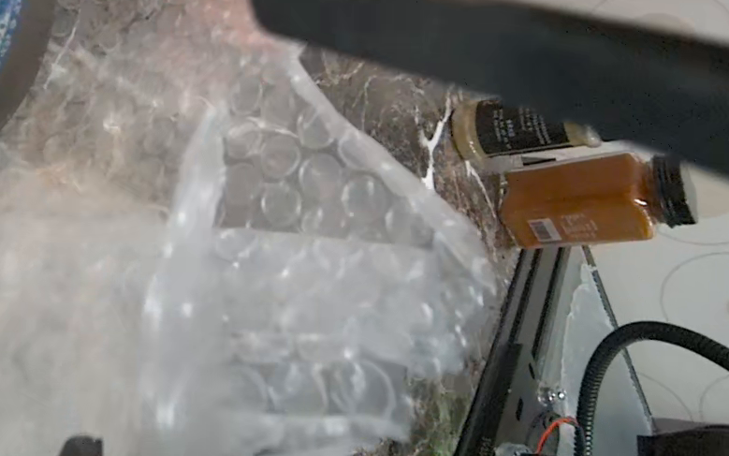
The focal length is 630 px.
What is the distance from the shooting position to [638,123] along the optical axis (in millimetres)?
80

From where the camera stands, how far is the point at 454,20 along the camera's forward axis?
0.253 ft

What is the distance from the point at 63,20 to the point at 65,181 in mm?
53

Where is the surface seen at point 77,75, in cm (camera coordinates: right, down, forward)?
(-9.5, -4.7, 19.2)

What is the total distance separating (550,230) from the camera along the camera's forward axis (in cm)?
50.5

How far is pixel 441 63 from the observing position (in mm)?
81

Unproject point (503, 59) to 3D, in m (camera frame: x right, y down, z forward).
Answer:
(0.015, -0.019, 0.079)

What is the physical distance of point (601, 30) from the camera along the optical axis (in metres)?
0.078

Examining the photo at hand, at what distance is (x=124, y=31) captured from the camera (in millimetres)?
213

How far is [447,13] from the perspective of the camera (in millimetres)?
77

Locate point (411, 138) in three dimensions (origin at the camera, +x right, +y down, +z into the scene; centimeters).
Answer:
(2.4, -5.2, 40.5)

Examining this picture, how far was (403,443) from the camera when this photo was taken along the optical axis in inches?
13.63

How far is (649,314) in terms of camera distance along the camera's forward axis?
2.305ft
